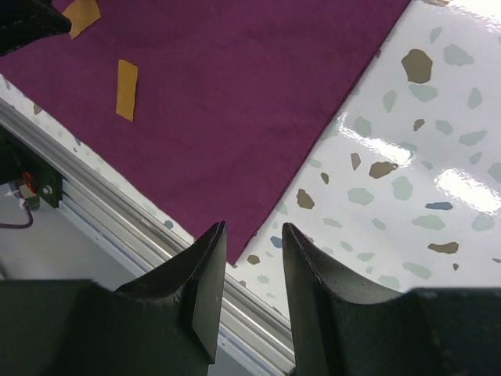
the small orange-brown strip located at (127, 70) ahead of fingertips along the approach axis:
20 centimeters
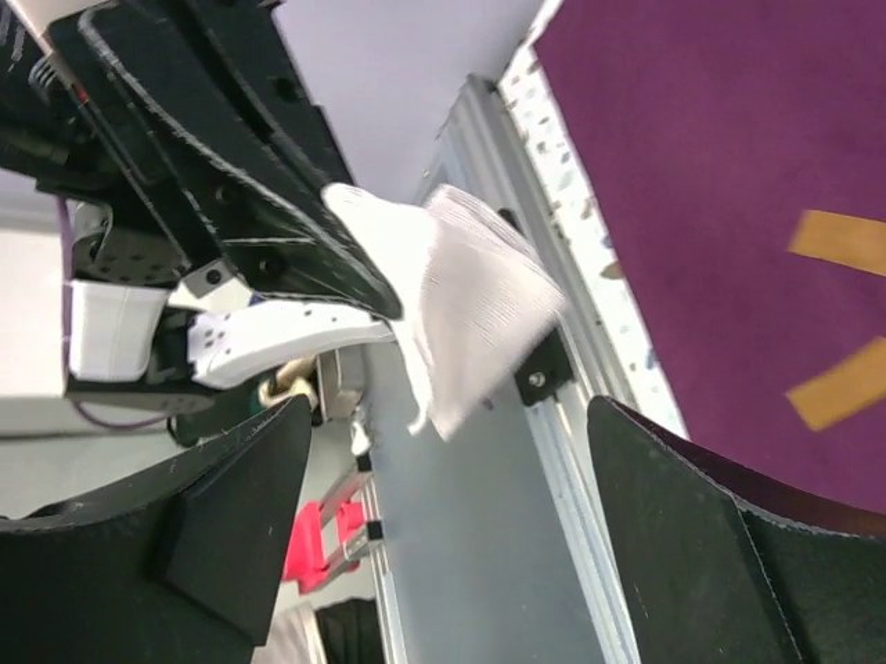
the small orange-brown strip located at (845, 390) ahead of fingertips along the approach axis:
8 centimeters
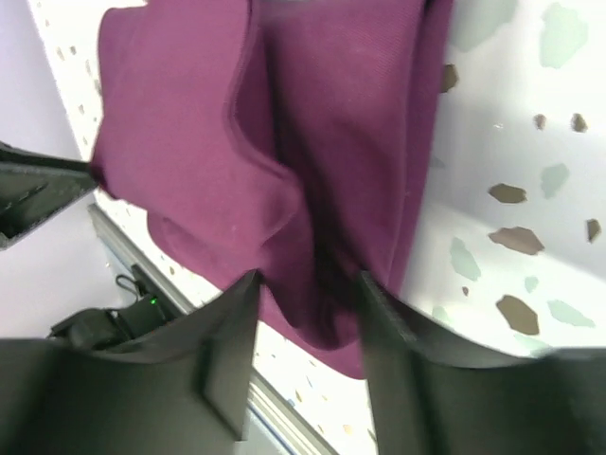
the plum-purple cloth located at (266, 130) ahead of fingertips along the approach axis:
5 centimeters
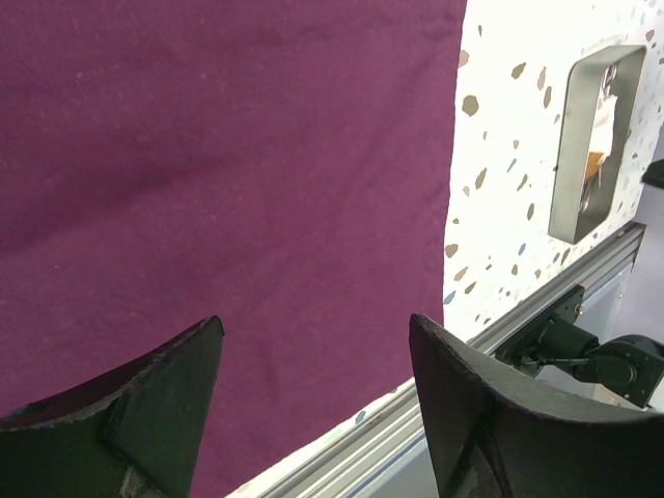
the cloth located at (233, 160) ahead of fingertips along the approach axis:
10 centimeters
